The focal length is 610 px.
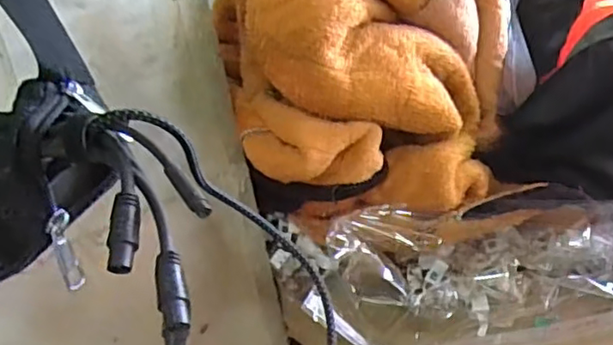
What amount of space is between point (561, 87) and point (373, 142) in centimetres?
20.8

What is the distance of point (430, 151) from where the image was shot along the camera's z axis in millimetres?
563

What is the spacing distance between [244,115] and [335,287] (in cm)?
21.4

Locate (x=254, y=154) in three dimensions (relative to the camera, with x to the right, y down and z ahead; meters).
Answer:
(-0.045, -0.015, 0.587)

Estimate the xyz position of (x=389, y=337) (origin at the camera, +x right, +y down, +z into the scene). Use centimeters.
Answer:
(6.4, 12.7, 45.7)

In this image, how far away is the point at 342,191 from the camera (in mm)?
555

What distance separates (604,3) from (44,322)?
2.076ft

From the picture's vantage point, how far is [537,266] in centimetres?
58.4

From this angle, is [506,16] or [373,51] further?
[506,16]

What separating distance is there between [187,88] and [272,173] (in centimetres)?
10.3

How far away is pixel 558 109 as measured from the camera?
1.945ft

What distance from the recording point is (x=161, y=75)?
1.771 feet

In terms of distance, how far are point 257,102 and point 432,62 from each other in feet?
0.557

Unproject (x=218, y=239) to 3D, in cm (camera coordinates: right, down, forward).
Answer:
(-8.1, 6.6, 60.5)

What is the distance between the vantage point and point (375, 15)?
1.898 feet

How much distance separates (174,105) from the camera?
0.549 m

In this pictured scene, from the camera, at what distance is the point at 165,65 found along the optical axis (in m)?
0.541

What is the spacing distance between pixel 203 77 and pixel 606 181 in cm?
40.9

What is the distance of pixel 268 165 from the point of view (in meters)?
0.581

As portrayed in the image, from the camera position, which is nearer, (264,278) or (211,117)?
(211,117)
